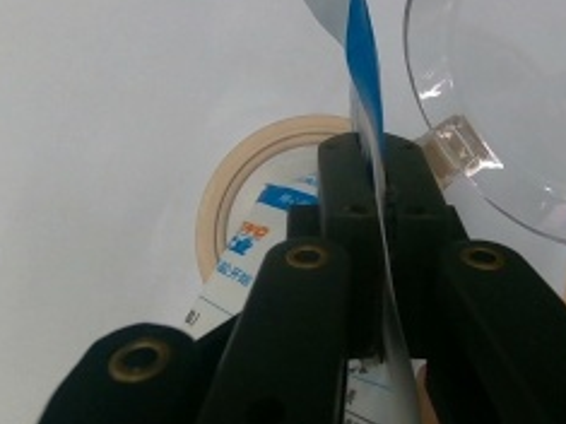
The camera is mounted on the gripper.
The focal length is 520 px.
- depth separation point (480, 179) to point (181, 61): 119 millimeters.
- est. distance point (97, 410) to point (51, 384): 228 millimeters.
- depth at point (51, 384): 258 millimeters.
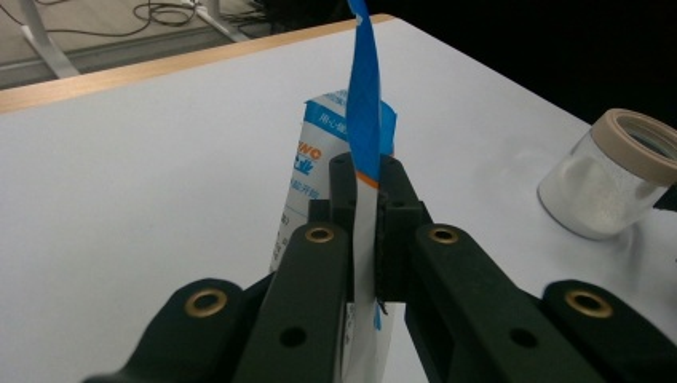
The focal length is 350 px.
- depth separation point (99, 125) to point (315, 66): 140 millimeters.
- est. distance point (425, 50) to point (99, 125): 441 millimeters.
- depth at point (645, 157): 255 millimeters.
